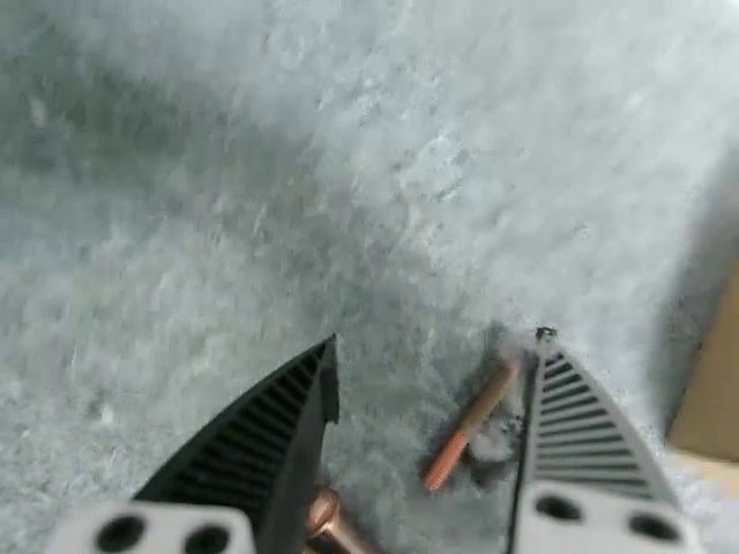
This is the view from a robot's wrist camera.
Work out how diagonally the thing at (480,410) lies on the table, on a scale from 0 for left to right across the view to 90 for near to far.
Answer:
50 deg
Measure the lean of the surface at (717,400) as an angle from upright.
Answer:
3 deg
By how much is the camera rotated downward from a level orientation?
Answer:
71 deg
